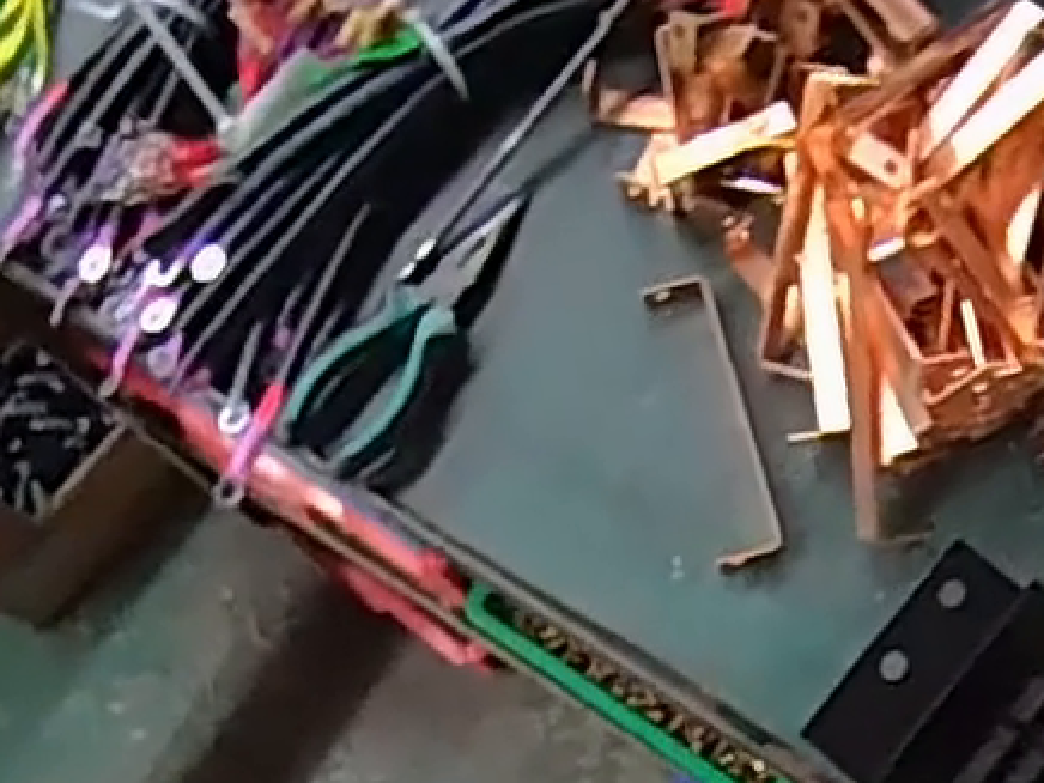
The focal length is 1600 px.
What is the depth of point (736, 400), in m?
0.71
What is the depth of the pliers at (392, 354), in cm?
72.7
